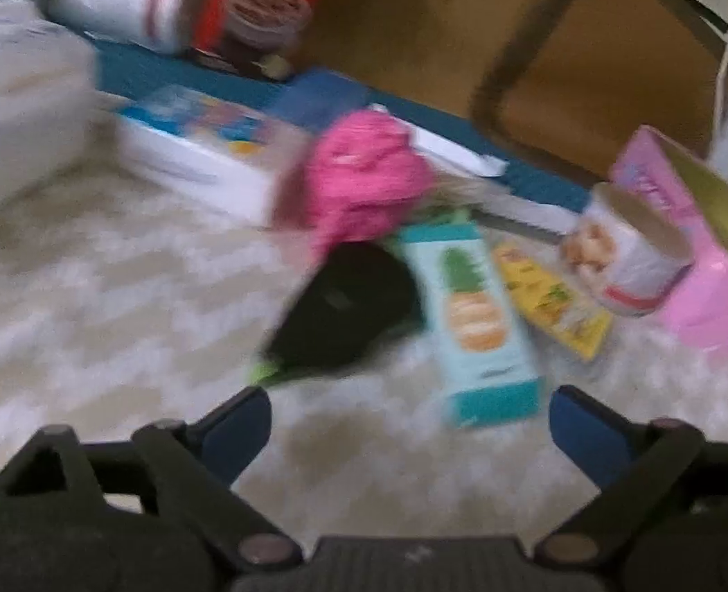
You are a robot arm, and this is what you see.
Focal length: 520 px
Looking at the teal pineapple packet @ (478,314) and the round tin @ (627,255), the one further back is the round tin.
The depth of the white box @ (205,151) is 0.223 m.
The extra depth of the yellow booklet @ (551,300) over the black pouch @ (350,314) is 0.046 m.
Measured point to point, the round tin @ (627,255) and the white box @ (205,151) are 0.244 m apart.
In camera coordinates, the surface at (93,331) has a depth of 0.172 m.
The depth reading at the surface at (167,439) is 0.088 m.
